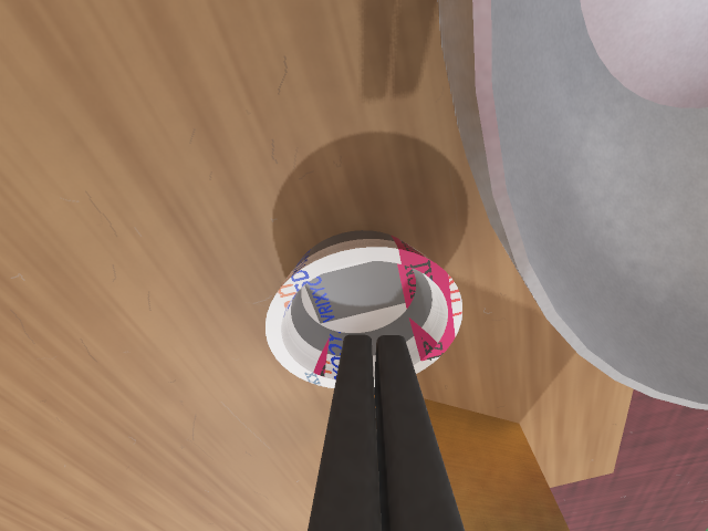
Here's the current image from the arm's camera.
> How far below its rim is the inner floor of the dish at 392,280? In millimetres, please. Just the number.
15
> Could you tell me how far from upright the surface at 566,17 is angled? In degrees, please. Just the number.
56
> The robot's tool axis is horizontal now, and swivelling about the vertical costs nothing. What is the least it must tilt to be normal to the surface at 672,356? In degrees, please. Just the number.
9
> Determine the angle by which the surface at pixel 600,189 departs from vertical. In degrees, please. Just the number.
49
